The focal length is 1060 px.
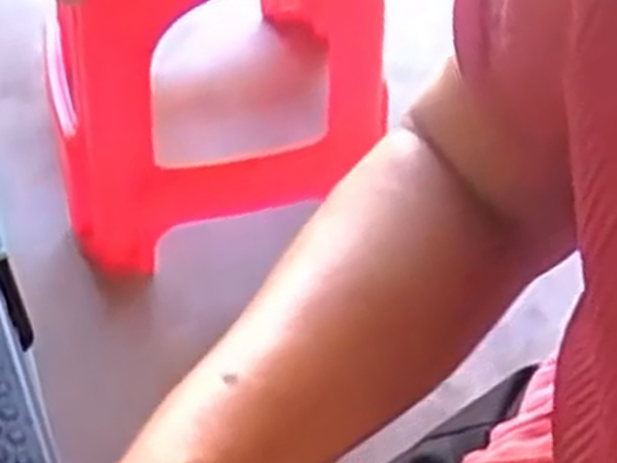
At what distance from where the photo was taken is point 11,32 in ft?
4.635

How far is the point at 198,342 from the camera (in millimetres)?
1283

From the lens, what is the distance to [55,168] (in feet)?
4.791

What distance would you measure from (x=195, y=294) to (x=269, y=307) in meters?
0.939

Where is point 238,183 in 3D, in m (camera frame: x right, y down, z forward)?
(-0.081, -0.054, 1.204)

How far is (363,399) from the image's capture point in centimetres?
37.3

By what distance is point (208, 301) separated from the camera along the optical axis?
1.291 meters

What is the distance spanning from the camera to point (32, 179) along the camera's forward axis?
4.744 feet

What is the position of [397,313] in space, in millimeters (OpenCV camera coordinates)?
(31, 29, 378)

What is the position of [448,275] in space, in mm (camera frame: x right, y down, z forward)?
(50, 16, 394)

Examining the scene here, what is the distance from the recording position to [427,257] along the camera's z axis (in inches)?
15.19

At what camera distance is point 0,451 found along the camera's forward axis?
40.1 centimetres

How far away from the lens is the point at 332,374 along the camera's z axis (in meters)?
0.355

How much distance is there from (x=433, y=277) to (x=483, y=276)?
0.102ft
